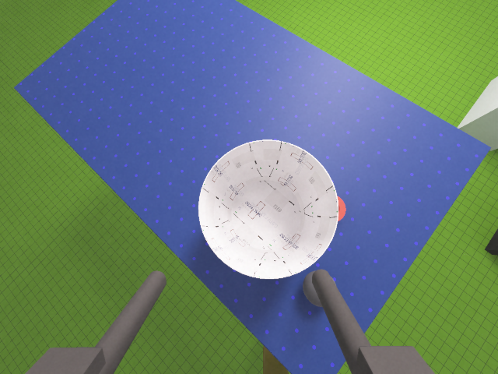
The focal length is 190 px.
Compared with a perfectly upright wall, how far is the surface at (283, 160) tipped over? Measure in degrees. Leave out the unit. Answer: 7
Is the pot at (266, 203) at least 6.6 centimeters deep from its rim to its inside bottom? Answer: Yes.
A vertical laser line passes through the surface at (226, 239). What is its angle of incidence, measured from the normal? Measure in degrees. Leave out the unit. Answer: 78
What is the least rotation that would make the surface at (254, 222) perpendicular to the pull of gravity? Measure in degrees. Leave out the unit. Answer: 0
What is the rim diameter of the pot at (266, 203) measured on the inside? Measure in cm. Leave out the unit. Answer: 18.3
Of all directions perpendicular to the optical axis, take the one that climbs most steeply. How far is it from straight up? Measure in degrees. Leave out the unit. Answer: 76
